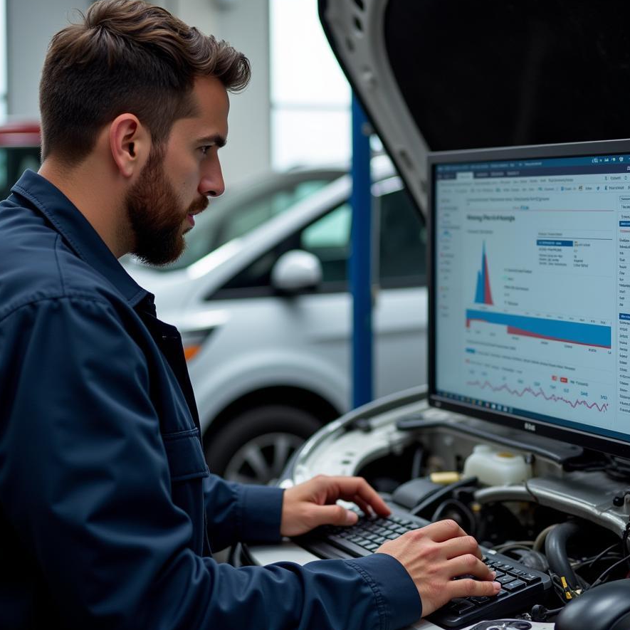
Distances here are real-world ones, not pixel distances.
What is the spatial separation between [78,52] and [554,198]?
828 mm

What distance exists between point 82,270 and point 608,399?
34.6 inches

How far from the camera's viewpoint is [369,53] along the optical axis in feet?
7.30

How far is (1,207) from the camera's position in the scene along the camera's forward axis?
1390 millimetres

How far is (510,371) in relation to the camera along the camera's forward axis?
70.7 inches

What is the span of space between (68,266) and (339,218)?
309 centimetres

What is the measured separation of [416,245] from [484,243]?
2.55 m

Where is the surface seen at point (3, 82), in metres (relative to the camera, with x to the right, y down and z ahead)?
(-3.57, -2.67, 10.81)

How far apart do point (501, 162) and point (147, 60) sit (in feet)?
2.30

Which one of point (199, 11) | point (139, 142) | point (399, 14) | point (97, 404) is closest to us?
point (97, 404)

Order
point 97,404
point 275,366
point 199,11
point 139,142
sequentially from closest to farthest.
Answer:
point 97,404 < point 139,142 < point 275,366 < point 199,11

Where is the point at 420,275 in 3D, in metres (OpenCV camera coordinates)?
(0.49, -0.18, 4.36)

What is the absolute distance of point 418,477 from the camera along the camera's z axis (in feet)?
6.72

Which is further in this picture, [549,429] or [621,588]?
[549,429]

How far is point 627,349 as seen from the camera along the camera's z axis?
152cm

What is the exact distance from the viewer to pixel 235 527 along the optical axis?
1711 mm

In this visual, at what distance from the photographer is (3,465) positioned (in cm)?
113

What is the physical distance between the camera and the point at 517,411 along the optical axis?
178 cm

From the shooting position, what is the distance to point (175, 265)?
13.4ft

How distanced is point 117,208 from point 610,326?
2.66ft

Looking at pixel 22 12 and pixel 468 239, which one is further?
pixel 22 12

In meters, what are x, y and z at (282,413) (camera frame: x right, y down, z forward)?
(-0.13, 0.42, 3.98)

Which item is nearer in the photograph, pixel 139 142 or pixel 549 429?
pixel 139 142
